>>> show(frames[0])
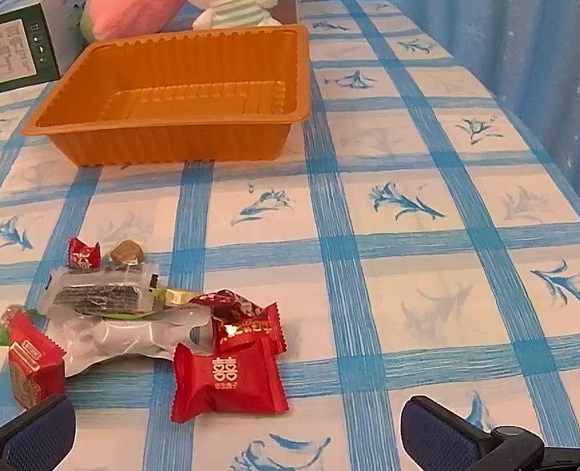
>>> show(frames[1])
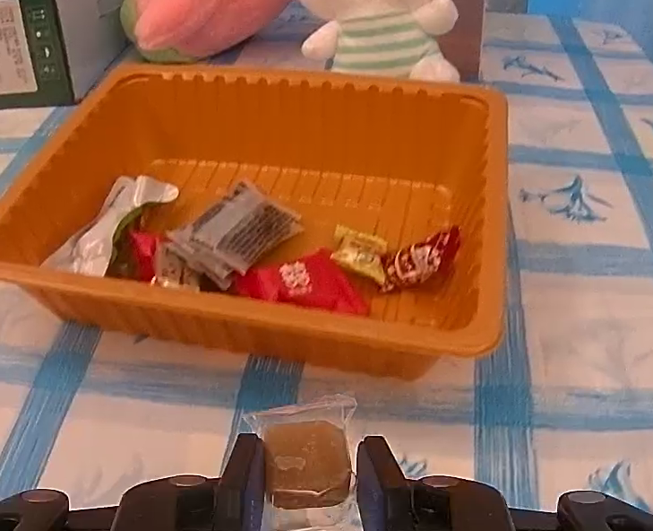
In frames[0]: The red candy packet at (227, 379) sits 28 centimetres from the camera.
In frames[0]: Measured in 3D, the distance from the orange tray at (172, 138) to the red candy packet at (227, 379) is 26 centimetres.
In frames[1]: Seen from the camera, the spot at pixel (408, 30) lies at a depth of 48 centimetres.
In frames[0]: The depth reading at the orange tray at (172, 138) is 45 centimetres.
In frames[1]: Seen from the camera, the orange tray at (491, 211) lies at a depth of 33 centimetres.
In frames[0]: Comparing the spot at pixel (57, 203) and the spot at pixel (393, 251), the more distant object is the spot at pixel (57, 203).
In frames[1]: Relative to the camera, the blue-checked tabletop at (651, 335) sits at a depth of 35 centimetres.
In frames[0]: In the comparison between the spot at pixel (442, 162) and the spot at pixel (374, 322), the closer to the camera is the spot at pixel (374, 322).
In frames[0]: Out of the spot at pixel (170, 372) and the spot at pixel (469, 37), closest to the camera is the spot at pixel (170, 372).
